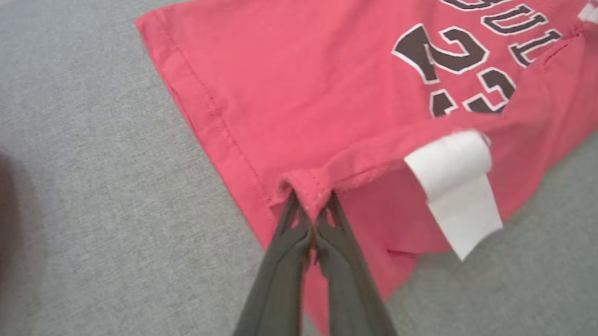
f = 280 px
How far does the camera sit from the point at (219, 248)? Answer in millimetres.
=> 152
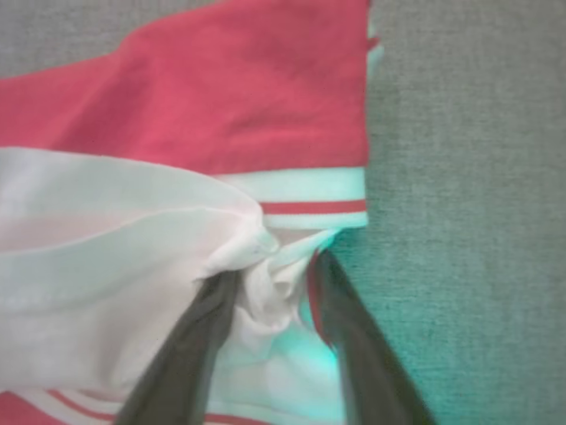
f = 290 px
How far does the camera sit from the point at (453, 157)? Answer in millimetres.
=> 104
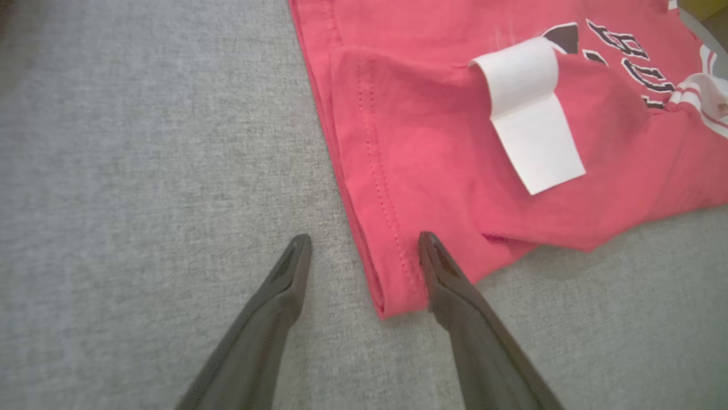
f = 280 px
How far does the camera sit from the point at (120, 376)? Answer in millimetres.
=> 77
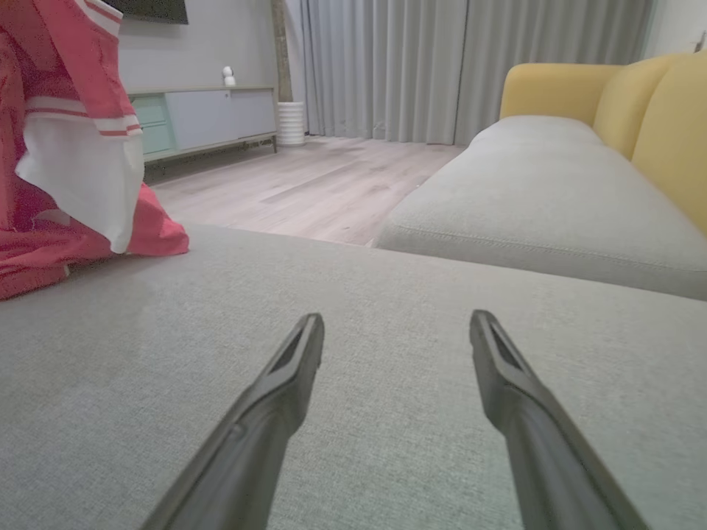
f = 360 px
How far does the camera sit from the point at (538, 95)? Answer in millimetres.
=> 2420
